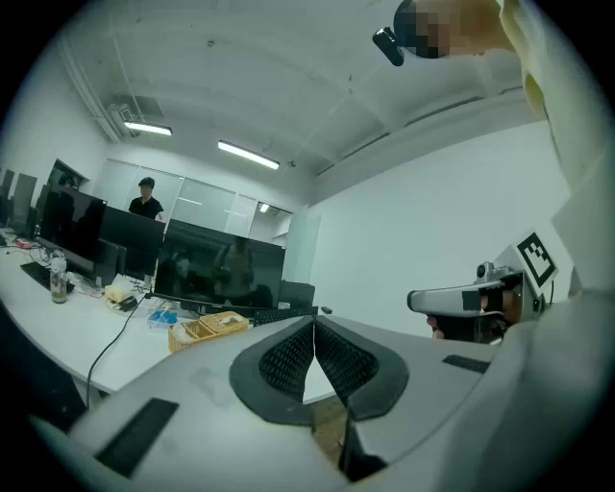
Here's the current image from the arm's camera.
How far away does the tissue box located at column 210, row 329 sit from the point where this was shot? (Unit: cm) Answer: 41.5cm
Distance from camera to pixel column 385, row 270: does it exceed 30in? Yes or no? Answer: yes
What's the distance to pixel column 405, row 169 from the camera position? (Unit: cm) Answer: 144.4cm
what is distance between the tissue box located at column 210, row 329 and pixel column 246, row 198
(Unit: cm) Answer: 295.5cm
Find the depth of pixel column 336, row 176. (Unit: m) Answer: 2.843m
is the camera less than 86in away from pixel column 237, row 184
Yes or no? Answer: no
